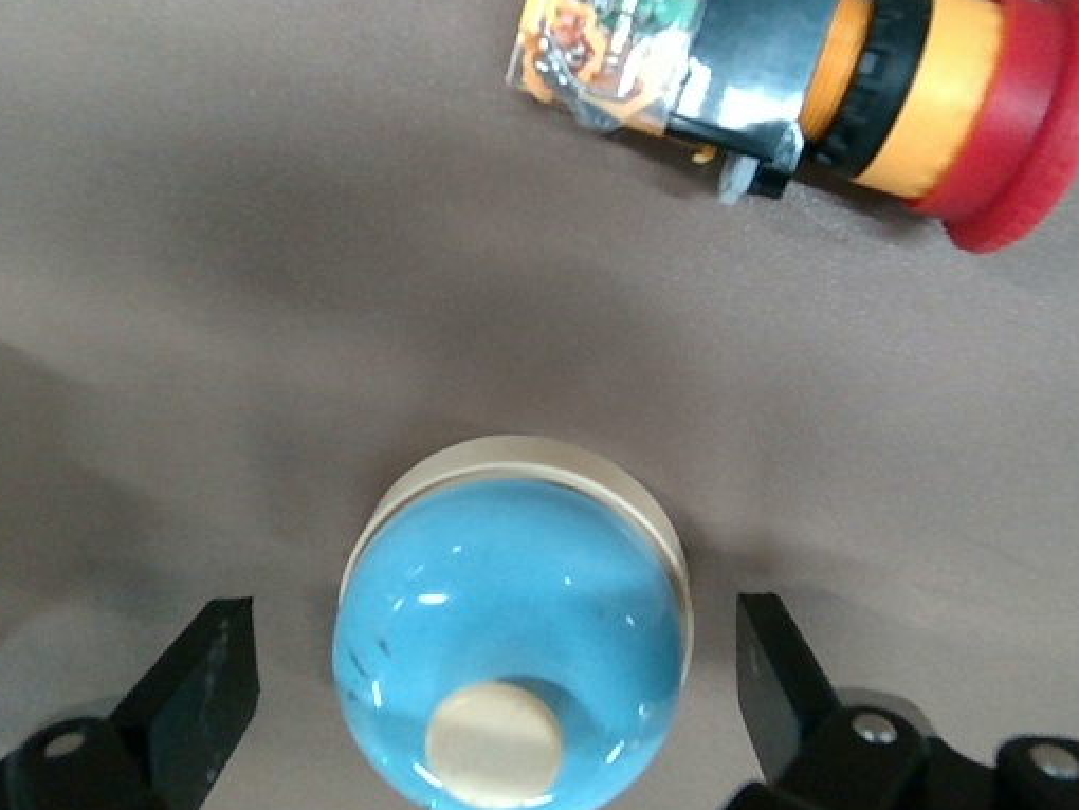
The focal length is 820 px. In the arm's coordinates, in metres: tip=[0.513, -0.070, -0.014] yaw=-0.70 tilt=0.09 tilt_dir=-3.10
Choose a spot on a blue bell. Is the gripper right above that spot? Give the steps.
Blue bell: at (513, 650)
Where the gripper would land: (494, 609)
Gap right in the image ≈ 0.008 m
Gap up in the image ≈ 0.016 m (measured in the arm's xy plane; from this camera angle, the point appears below the landing spot)
Image right, in the arm's axes = (cos(yaw), sin(yaw)) = (cos(-0.70), sin(-0.70)) = (0.765, -0.644)
Image up, in the arm's axes = (-sin(yaw), cos(yaw)) = (0.644, 0.765)
Move = gap right × image right + gap up × image up = 0.008 × (0.765, -0.644) + 0.016 × (0.644, 0.765) = (0.016, 0.007) m
Goal = tip + move = (0.513, -0.070) + (0.016, 0.007) = (0.529, -0.063) m
Distance to move = √(0.016² + 0.007²) = 0.017 m
Lined up (within 0.02 m)? 0.017 < 0.02, so yes
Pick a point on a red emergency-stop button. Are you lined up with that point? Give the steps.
Red emergency-stop button: at (819, 79)
Where the gripper would land: (494, 609)
Gap right in the image ≈ 0.051 m
Gap up in the image ≈ 0.099 m
Image right, in the arm's axes = (cos(yaw), sin(yaw)) = (cos(-0.70), sin(-0.70)) = (0.765, -0.644)
Image up, in the arm's axes = (-sin(yaw), cos(yaw)) = (0.644, 0.765)
Move = gap right × image right + gap up × image up = 0.051 × (0.765, -0.644) + 0.099 × (0.644, 0.765) = (0.103, 0.043) m
Goal = tip + move = (0.513, -0.070) + (0.103, 0.043) = (0.616, -0.027) m
Distance to move = √(0.103² + 0.043²) = 0.112 m
Lined up (within 0.02 m)? 0.112 ≥ 0.02, so no
